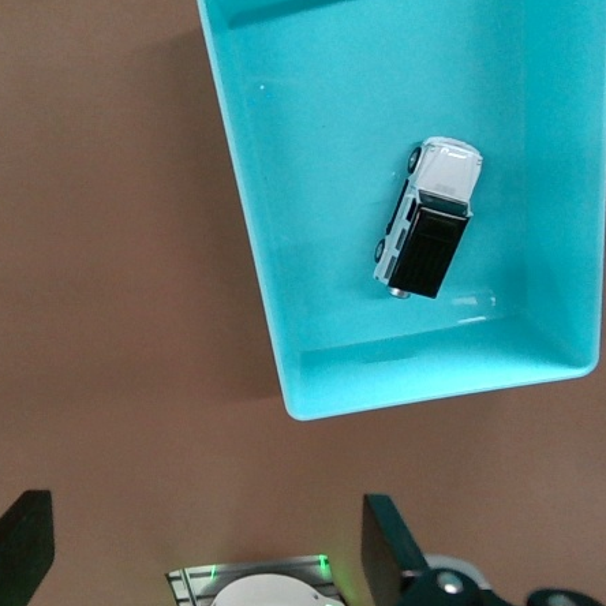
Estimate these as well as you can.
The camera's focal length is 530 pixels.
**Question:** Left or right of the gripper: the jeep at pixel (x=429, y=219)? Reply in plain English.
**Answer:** Relative to the gripper, the jeep at pixel (x=429, y=219) is on the right.

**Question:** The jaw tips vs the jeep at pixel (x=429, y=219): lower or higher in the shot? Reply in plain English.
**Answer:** In the shot, the jaw tips appear lower than the jeep at pixel (x=429, y=219).

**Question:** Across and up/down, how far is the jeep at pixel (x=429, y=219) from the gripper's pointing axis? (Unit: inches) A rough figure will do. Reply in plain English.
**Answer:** To center the jeep at pixel (x=429, y=219) on the tool axis, the gripper moves 6 inches to the right and 4 inches up.

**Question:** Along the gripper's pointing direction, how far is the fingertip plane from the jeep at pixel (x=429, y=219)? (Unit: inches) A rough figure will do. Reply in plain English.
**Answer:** For the fingertips to be even with the jeep at pixel (x=429, y=219), the arm must advance 10 inches.

